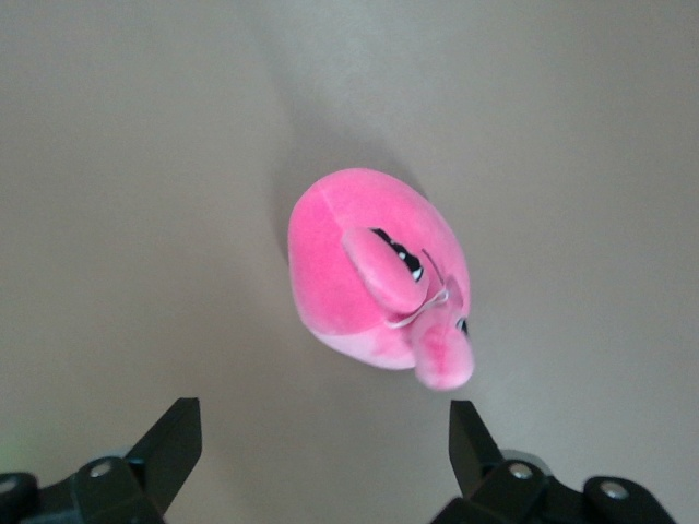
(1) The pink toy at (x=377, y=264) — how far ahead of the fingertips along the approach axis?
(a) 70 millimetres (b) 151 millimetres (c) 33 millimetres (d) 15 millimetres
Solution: a
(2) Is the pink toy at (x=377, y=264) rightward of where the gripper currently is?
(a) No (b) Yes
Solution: b
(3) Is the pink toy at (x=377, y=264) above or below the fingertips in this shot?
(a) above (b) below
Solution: a
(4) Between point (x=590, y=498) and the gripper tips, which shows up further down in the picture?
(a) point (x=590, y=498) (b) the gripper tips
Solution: a
